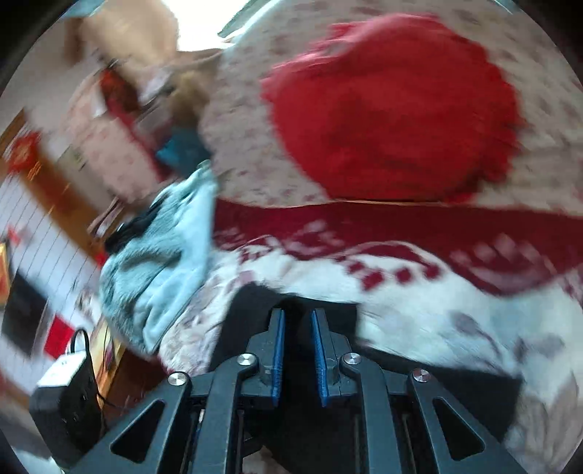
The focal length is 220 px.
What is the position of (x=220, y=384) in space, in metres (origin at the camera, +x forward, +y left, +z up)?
(0.064, 0.024, -0.042)

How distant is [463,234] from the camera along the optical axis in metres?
0.20

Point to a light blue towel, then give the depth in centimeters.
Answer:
(164, 270), 47.5 centimeters

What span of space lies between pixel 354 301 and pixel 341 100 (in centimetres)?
26.2

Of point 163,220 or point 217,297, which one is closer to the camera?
point 217,297

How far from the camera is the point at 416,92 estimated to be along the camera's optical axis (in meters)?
0.18

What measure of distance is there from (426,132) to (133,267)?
0.63 m

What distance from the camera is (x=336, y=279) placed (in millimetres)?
257

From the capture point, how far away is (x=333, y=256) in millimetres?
288

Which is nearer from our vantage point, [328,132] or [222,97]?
[328,132]

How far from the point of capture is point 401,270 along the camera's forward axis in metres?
0.22

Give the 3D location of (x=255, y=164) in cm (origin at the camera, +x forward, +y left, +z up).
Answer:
(61.9, 11.1, 27.7)

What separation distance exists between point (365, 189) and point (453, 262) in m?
0.20

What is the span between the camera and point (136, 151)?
103.7 cm

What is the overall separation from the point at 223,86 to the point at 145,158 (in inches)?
34.70

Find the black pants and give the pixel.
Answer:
(255,303)

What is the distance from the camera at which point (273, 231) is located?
0.43 meters

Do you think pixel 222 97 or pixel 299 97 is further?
pixel 222 97

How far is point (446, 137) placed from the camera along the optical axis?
202mm
